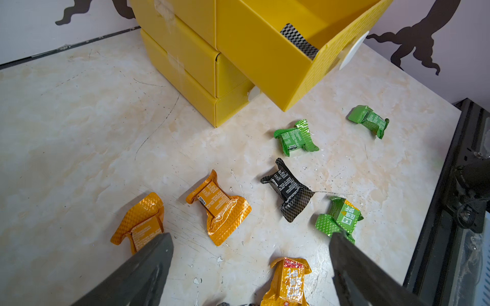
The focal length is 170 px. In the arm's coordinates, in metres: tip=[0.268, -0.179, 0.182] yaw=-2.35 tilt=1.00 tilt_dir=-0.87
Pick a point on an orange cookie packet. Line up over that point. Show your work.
Orange cookie packet: at (140, 226)
Spot straight below the gripper: (229, 248)
Offset right in the image: about -0.118 m
Offset up in the image: about 0.023 m
Image right, in the arm's axes = (cos(yaw), sin(yaw)) = (cos(-2.35), sin(-2.35)) = (-0.703, -0.711)
Image up, in the arm's axes = (-sin(yaw), cos(yaw)) = (0.711, -0.703)
Move = offset right * image right + offset up * image up = -0.118 * (-0.703, -0.711) + 0.023 * (0.711, -0.703) = (0.099, 0.068) m
Goal = tip + move = (0.268, -0.179) + (0.099, 0.068) = (0.367, -0.111) m
Length of the move = sqrt(0.099^2 + 0.068^2) = 0.120 m
Already lined up (within 0.02 m)? 0.120 >= 0.02, so no
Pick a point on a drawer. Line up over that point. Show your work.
Drawer: at (217, 109)
Spot straight below the gripper: (229, 248)
Offset right in the image: about -0.033 m
Offset up in the image: about 0.184 m
Image right, in the arm's axes = (cos(yaw), sin(yaw)) = (cos(-2.35), sin(-2.35)) = (-0.703, -0.711)
Image up, in the arm's axes = (-sin(yaw), cos(yaw)) = (0.711, -0.703)
Move = offset right * image right + offset up * image up = -0.033 * (-0.703, -0.711) + 0.184 * (0.711, -0.703) = (0.154, -0.106) m
Goal = tip + move = (0.268, -0.179) + (0.154, -0.106) = (0.422, -0.285) m
Length of the move = sqrt(0.154^2 + (-0.106)^2) = 0.187 m
Already lined up (within 0.02 m)? 0.187 >= 0.02, so no
